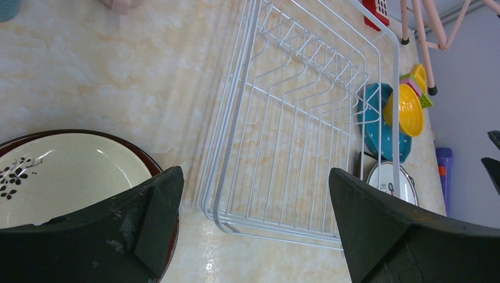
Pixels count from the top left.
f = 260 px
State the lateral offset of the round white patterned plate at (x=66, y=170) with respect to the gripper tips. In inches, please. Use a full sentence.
The TCP must translate sideways to align with the round white patterned plate at (x=66, y=170), by 7.4 in left.
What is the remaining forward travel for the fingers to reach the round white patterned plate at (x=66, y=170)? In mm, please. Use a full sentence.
The along-axis distance from the fingertips to the round white patterned plate at (x=66, y=170) works out to 60 mm.
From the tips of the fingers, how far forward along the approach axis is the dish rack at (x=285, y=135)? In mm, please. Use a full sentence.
The forward offset of the dish rack at (x=285, y=135) from the gripper's fingertips along the tool axis is 212 mm.
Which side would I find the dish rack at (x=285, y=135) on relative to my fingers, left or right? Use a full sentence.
To center on the dish rack at (x=285, y=135), the arm must translate right.
